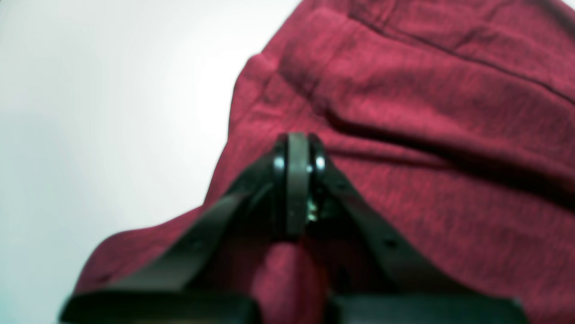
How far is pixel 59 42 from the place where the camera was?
6.07 inches

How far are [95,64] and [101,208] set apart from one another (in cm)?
9.0

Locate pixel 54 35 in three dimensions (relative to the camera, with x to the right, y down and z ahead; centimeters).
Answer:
(-15.6, -8.5, 15.6)

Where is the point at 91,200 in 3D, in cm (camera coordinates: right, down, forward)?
(-10.5, 1.9, 12.6)

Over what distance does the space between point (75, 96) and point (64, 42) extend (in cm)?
4.3

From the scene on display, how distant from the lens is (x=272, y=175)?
96 mm

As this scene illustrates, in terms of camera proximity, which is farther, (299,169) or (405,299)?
(299,169)

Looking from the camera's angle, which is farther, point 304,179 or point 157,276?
point 304,179

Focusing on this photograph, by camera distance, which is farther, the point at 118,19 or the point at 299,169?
the point at 118,19

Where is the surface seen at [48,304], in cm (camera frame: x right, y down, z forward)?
(-11.7, 6.7, 11.4)

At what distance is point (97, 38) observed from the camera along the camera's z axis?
0.501 feet

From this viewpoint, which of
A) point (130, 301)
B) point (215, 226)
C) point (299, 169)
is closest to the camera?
point (130, 301)

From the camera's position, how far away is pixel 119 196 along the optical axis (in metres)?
0.126

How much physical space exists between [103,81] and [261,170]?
0.407 feet

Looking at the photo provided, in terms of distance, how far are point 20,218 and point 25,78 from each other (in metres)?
0.089

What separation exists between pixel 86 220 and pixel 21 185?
0.152ft

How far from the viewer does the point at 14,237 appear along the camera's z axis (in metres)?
0.123

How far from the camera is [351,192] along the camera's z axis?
86 millimetres

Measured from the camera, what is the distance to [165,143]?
13.2 centimetres

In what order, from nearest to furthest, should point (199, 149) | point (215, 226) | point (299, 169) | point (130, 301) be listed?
point (130, 301)
point (215, 226)
point (299, 169)
point (199, 149)

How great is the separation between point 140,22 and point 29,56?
7.6cm

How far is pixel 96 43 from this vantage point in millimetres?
152

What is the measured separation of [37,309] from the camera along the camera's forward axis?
0.373 ft
